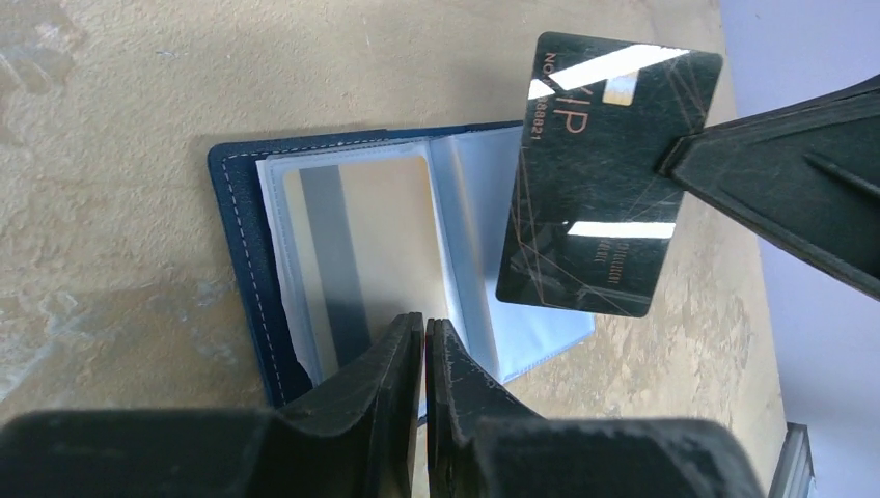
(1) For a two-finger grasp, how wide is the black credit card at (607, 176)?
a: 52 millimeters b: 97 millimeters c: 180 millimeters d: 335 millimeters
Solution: a: 52 millimeters
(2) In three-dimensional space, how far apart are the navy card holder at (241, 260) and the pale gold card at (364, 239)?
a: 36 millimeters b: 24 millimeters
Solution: a: 36 millimeters
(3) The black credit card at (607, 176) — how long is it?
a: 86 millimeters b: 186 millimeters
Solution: a: 86 millimeters
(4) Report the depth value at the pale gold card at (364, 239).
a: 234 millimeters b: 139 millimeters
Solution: b: 139 millimeters
